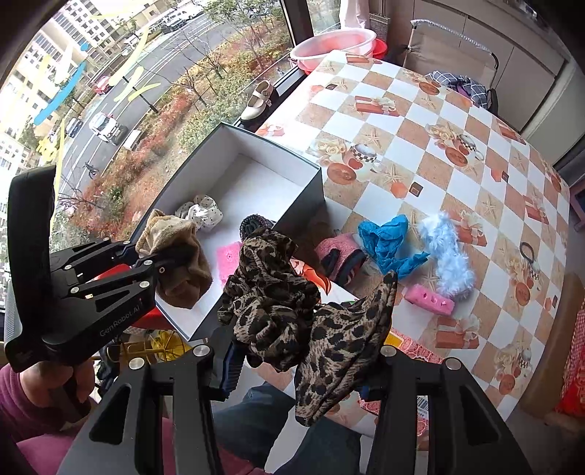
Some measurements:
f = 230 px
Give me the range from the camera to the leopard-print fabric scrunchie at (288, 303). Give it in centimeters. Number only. 10.4
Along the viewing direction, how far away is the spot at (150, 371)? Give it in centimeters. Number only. 6.3
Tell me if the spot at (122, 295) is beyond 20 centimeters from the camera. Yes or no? No.
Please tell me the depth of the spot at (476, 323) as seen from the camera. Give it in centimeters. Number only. 26.6
